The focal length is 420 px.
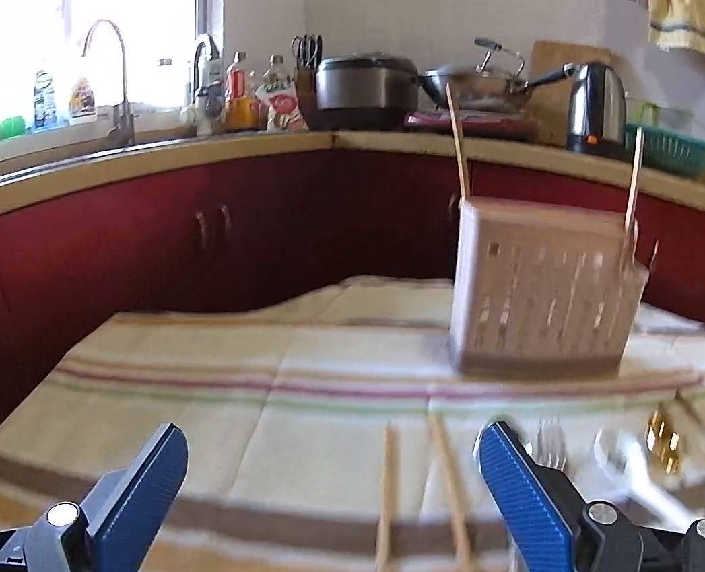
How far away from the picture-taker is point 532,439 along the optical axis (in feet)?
0.893

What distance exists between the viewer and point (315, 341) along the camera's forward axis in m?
0.404

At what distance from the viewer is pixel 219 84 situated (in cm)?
115.3

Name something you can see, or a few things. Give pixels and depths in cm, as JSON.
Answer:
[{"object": "bench", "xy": [200, 490], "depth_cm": 22.6}, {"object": "counter bottles", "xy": [82, 97], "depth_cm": 92.9}]

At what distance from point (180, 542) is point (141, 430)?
4.42 inches

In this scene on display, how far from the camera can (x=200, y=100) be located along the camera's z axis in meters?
1.124

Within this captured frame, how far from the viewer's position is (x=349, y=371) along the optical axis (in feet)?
1.174

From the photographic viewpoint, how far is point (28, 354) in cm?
47.3

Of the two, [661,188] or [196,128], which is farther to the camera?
[196,128]

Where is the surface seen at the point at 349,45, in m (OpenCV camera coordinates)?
(-0.004, -0.970, 1.468)

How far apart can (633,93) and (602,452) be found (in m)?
1.212

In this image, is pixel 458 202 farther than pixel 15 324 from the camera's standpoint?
Yes

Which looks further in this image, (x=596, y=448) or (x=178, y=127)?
(x=178, y=127)

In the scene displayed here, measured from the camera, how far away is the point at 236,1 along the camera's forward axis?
1232 millimetres

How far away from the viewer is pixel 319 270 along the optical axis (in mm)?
1043

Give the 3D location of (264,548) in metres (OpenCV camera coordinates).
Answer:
(-0.048, 0.144, 0.192)

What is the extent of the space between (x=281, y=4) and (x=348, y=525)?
1784 millimetres

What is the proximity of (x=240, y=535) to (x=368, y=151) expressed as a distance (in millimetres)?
870
